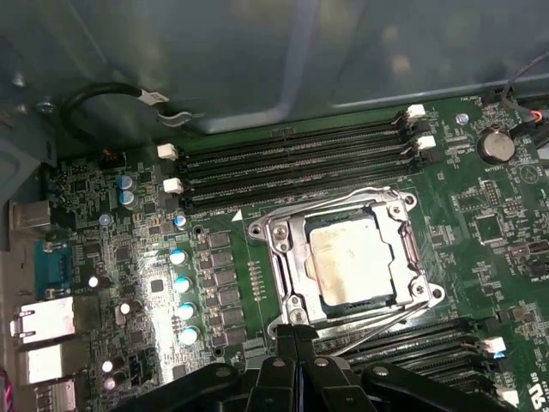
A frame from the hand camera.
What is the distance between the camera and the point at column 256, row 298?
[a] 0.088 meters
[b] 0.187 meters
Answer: [b]
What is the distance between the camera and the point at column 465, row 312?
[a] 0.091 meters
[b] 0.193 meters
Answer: [b]
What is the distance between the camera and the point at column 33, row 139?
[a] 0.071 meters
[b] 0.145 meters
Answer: [b]
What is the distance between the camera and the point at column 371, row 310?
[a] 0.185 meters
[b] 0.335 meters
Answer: [a]
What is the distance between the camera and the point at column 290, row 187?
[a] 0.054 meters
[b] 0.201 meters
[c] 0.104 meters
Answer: [b]
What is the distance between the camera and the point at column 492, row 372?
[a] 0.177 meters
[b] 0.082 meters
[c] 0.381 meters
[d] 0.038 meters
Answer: [a]
